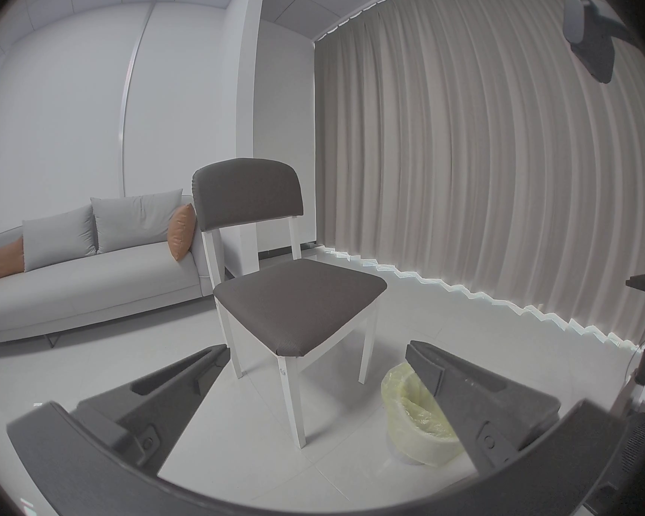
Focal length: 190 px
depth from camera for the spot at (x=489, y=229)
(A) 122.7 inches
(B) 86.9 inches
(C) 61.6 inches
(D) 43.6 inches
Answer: (D)
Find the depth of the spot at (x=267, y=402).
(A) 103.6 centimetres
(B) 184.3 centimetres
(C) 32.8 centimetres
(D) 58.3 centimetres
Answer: (D)
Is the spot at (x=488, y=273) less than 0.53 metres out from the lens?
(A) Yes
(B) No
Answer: (B)
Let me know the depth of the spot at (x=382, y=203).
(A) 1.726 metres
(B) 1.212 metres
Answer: (A)
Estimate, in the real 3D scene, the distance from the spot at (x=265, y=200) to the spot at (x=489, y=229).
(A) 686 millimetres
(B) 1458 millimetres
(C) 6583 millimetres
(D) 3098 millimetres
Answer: (B)
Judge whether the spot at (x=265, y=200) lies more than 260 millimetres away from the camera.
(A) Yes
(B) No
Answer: (A)
